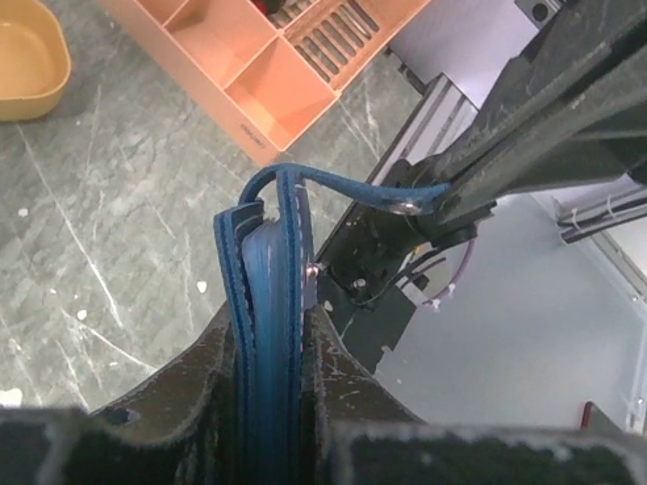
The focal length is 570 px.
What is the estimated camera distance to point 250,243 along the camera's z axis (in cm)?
10.6

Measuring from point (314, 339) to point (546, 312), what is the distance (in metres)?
0.747

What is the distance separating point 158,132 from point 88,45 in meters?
0.103

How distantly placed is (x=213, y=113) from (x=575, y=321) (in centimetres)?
58.1

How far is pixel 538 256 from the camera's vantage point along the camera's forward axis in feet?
2.673

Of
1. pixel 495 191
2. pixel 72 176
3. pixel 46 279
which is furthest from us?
pixel 72 176

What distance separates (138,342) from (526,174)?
1.265ft

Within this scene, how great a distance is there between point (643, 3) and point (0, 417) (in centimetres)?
14.9

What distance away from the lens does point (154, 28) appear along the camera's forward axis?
0.528 meters

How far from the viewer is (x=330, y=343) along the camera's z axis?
0.358 feet

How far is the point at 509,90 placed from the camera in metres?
0.142

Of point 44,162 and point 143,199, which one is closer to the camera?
point 44,162

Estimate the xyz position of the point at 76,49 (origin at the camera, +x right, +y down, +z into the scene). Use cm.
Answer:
(-23.0, -18.0, 51.8)

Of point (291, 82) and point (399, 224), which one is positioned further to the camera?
point (399, 224)

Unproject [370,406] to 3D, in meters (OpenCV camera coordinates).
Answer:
(0.006, 0.023, 0.079)

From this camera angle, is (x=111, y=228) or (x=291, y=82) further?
(x=291, y=82)

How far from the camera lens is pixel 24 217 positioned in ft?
1.467

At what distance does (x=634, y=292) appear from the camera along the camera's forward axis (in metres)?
0.929

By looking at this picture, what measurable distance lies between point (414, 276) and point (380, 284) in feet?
0.198

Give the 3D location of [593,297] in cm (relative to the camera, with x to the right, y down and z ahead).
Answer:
(40.4, 8.2, 86.0)

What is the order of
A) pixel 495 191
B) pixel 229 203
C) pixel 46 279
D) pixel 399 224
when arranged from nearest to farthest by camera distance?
pixel 495 191, pixel 46 279, pixel 229 203, pixel 399 224

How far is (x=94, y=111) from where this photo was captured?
0.509 meters

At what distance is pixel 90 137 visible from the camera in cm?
49.9
